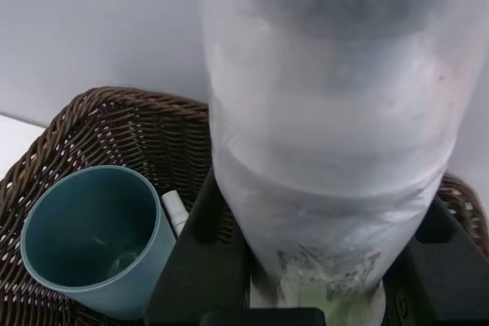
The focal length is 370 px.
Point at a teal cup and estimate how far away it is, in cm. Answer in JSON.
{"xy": [97, 242], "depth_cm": 25.8}
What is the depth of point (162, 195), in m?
0.336
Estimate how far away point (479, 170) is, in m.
0.254
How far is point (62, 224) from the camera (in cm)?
22.6
